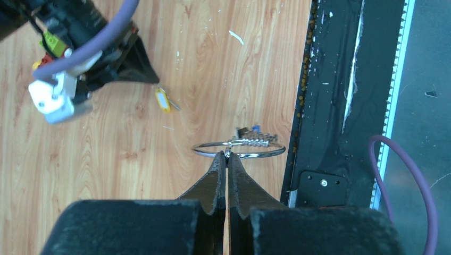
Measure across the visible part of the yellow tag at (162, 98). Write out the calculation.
Physical size ≈ 4.6 cm
Endpoints: (158, 87), (168, 113)
Apparent size = √((168 - 158)² + (113 - 87)²) = 28 px
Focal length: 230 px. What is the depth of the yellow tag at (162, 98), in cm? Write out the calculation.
Distance from the camera = focal length × physical size / apparent size = 230 × 4.6 / 28 = 37.8 cm
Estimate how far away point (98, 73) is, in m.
0.26
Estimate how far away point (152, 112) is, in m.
0.42
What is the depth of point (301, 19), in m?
0.36
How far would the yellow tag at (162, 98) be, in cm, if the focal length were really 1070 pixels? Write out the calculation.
Distance from the camera = focal length × physical size / apparent size = 1070 × 4.6 / 28 = 175.8 cm
